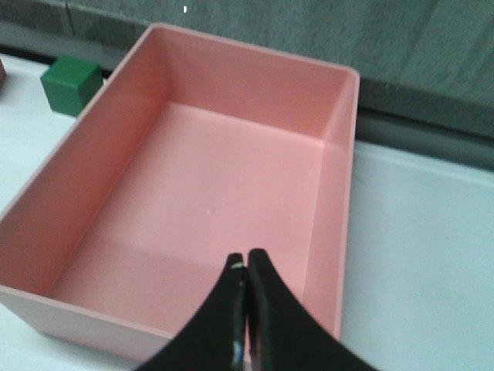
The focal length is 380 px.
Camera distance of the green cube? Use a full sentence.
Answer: The green cube sits 44.2 cm from the camera.
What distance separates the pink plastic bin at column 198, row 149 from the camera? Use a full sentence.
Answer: Looking through the camera, the pink plastic bin at column 198, row 149 is about 46.0 cm away.
